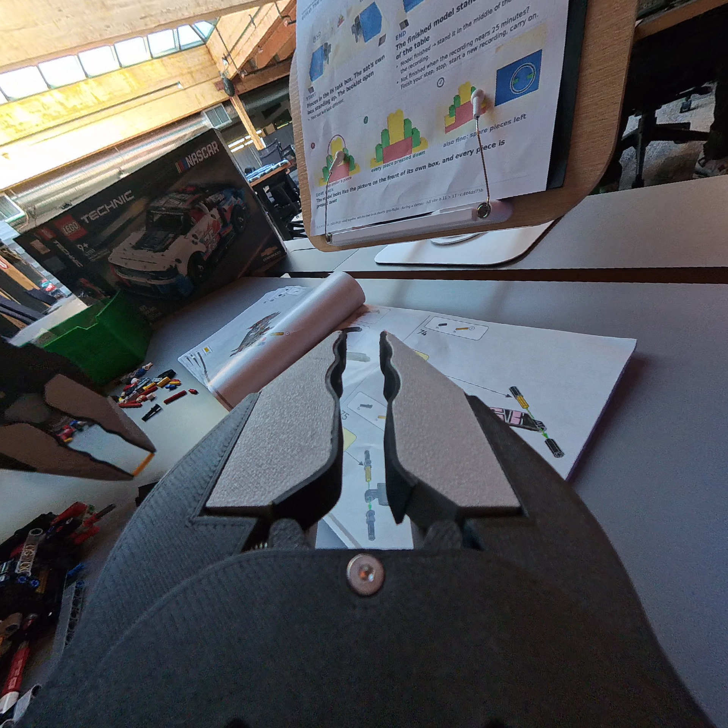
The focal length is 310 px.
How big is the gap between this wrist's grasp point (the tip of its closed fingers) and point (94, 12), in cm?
634.2

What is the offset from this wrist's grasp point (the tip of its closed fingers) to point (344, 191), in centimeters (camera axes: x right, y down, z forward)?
(-2.3, -18.9, 20.8)

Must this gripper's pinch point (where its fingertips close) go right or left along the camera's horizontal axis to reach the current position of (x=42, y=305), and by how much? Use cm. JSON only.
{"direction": "left", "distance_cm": 414.4}

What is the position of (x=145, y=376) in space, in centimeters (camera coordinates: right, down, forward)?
(-36.0, 2.1, 50.3)

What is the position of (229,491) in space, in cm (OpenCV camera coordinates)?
(-2.9, 2.8, 6.6)

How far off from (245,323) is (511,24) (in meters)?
0.44

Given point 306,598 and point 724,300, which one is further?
point 724,300

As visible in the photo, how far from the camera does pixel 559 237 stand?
1.028 ft

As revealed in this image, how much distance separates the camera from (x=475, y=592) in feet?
0.16

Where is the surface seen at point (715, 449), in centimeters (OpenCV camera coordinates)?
(15.6, 3.8, 13.6)

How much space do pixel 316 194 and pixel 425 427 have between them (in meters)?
0.40

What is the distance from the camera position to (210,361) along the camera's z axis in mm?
403

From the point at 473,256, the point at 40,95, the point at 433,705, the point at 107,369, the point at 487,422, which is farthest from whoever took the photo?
the point at 40,95

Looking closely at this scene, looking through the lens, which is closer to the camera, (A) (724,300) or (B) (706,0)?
(A) (724,300)

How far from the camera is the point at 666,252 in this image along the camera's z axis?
23.7 cm

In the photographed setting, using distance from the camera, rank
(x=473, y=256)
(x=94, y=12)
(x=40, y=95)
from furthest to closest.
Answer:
1. (x=40, y=95)
2. (x=94, y=12)
3. (x=473, y=256)

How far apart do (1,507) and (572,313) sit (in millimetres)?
643

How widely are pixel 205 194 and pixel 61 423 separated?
494 millimetres

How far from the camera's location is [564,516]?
0.06 m

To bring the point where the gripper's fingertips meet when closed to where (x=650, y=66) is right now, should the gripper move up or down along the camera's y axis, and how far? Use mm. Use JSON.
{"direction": "up", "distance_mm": 1001}

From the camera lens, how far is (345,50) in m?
0.32

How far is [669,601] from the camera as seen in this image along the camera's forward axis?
0.359 feet

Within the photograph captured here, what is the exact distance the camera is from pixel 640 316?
0.20m

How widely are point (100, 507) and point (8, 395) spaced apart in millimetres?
124

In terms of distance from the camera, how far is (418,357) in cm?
11.5

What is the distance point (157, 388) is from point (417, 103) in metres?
0.47

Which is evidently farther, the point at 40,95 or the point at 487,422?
the point at 40,95
